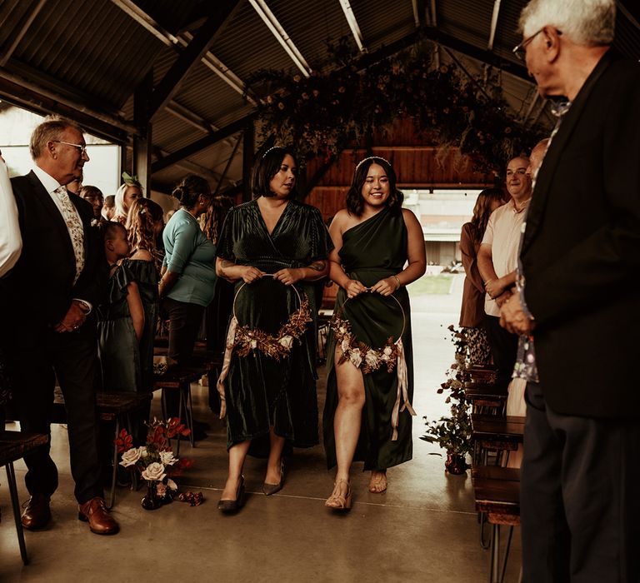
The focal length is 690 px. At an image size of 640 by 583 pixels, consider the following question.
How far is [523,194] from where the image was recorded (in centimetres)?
371

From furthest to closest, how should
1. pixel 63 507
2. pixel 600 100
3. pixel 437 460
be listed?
pixel 437 460 → pixel 63 507 → pixel 600 100

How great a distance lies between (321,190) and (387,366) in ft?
42.5

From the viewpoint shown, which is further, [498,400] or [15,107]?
[15,107]

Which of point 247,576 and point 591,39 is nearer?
point 591,39

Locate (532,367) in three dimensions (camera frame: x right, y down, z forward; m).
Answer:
(0.53, 0.19, 1.73)

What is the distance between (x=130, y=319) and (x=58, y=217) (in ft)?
3.11

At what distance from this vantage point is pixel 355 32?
10.9 meters

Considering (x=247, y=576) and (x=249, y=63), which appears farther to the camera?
(x=249, y=63)

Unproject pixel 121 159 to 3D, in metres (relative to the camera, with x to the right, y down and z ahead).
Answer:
(-2.07, -1.37, 7.22)

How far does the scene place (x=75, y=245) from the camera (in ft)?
9.70

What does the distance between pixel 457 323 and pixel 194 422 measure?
1115cm

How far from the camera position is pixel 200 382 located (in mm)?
7082

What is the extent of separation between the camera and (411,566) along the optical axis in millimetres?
2809

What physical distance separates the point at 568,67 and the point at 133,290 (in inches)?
106

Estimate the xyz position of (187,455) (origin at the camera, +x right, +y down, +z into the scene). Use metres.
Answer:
(-0.83, 1.03, 4.36)

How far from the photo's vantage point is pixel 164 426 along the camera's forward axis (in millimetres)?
3697

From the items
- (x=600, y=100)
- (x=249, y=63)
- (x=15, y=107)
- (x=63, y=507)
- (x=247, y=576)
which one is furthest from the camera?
(x=249, y=63)

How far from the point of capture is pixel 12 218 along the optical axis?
2461 mm

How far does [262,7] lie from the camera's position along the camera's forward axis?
848cm

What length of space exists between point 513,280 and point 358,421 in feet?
3.78

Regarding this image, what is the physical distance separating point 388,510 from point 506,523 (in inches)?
52.6

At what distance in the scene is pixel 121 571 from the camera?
8.80 ft
